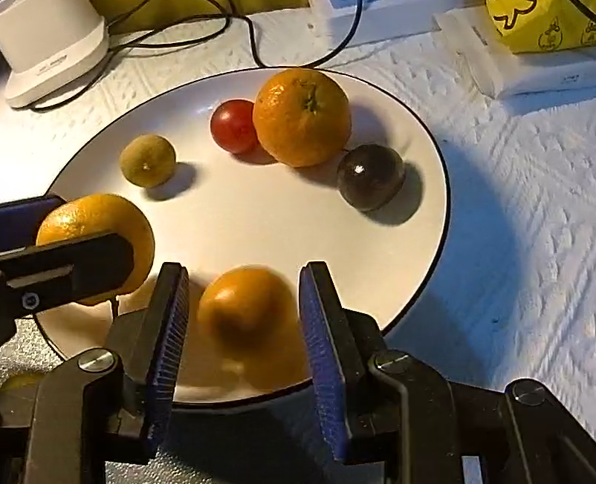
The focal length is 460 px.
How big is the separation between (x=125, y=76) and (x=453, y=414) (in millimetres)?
325

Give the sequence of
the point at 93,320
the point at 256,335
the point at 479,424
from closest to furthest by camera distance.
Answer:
the point at 479,424
the point at 256,335
the point at 93,320

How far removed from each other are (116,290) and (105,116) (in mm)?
189

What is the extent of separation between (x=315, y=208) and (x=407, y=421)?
0.441 feet

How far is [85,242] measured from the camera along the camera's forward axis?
0.407 ft

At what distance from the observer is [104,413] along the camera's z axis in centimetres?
7.3

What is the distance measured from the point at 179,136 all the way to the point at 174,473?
167 mm

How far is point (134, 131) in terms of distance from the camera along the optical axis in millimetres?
226

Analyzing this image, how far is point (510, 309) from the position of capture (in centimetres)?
15.7

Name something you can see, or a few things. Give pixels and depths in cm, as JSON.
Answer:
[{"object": "smaller orange", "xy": [244, 312], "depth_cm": 13.2}, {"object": "white plate", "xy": [406, 263], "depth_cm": 15.6}]

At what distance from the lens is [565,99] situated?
0.695 feet

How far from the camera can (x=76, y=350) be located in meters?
0.14

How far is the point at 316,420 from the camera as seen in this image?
5.79 inches

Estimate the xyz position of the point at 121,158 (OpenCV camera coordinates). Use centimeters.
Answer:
(-8.6, -3.9, 20.9)

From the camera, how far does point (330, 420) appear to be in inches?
3.26

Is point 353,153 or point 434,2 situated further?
point 434,2

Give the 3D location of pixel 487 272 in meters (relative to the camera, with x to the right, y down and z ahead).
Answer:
(0.074, 0.014, 0.169)

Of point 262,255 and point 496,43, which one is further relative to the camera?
point 496,43
